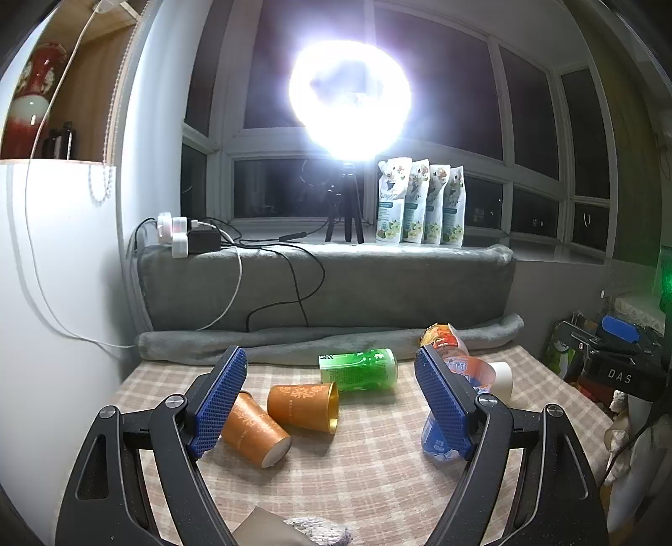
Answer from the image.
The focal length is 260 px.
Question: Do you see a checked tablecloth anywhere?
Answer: yes

